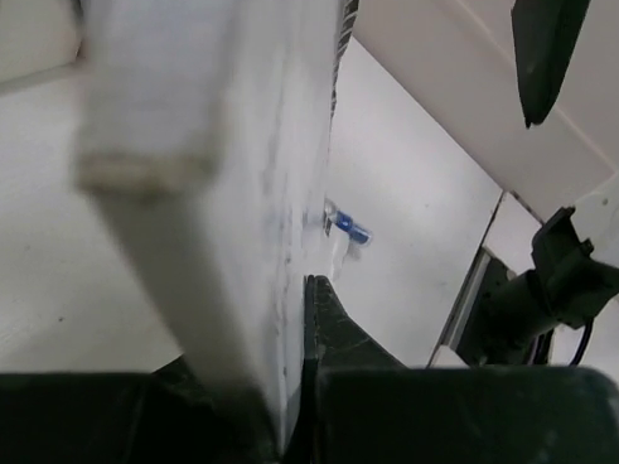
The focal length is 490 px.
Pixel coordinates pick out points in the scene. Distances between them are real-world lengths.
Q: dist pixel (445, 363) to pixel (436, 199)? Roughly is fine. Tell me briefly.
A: Straight line: 25 cm.
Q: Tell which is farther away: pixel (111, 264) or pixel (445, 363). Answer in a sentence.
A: The farther one is pixel (445, 363).
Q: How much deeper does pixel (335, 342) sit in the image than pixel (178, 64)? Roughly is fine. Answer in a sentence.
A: It's 5 cm farther away.
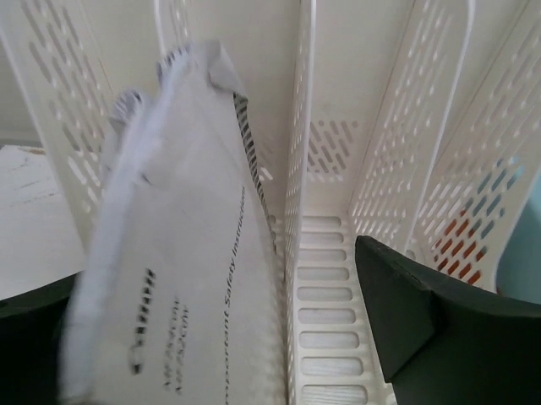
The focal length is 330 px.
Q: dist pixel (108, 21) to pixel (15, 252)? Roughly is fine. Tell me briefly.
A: Straight line: 29 cm.
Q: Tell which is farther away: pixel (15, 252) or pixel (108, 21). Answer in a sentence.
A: The farther one is pixel (15, 252).
